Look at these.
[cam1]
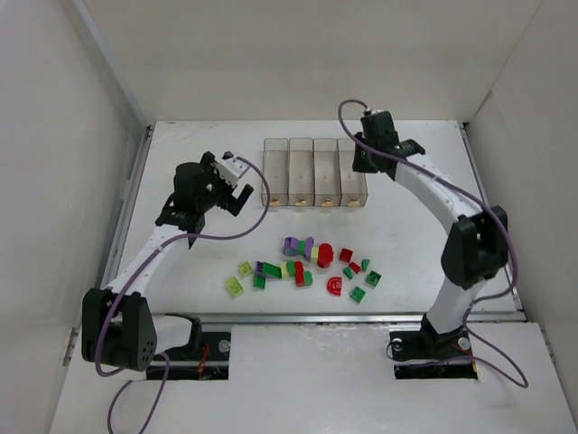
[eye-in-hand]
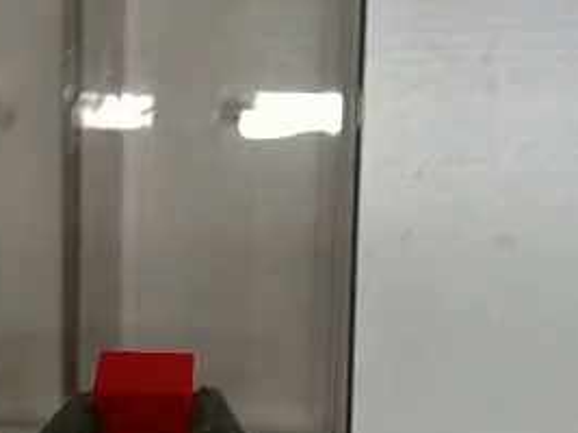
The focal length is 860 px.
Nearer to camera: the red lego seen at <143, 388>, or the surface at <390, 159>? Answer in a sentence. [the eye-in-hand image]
For the red lego seen at <143, 388> versus the surface at <390, 159>, closer to the camera is the red lego seen at <143, 388>.
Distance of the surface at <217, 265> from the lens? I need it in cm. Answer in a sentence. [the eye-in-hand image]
The estimated depth of the surface at <217, 265> from the camera is 29.1 cm.
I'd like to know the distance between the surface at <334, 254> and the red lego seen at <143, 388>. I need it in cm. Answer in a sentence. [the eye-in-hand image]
Measured point to point, the surface at <334, 254> and the red lego seen at <143, 388> are 16.0 cm apart.
